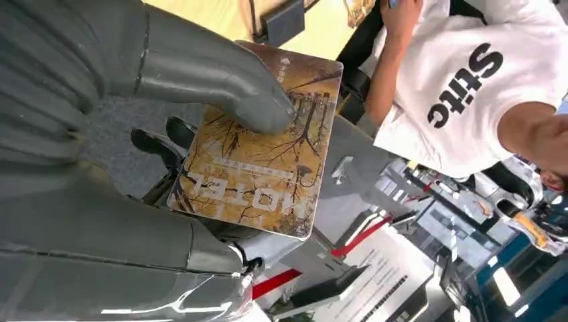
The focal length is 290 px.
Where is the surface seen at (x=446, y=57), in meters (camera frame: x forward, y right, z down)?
(0.742, 0.418, -0.273)

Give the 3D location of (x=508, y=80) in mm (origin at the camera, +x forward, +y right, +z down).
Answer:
(679, 531, -196)

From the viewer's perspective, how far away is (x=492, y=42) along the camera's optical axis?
2.259 feet

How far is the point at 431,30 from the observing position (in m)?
0.769

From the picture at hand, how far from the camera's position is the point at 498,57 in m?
0.685

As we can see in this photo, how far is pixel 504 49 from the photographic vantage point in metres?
0.679

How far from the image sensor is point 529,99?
659 mm

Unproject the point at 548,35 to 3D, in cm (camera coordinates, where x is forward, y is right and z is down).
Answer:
(63.8, 58.7, -28.2)

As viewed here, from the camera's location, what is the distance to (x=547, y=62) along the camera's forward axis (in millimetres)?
643

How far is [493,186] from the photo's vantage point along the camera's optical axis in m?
1.556

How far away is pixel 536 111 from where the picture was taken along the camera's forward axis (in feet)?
2.076

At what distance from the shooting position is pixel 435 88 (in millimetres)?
771
